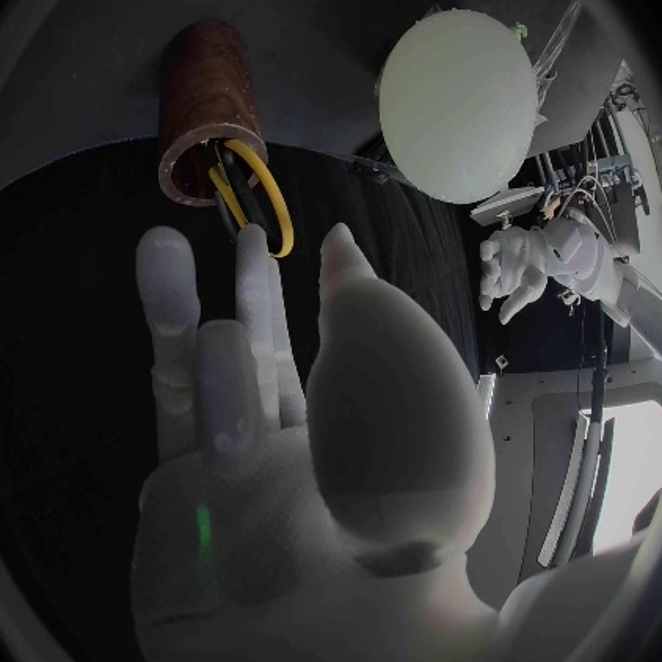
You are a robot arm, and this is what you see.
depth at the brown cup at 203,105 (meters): 0.103
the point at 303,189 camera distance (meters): 0.618
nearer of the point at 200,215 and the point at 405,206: point at 200,215
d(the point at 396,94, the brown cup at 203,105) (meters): 0.154
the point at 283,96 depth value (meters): 0.182
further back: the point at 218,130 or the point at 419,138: point at 419,138
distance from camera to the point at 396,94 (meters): 0.129
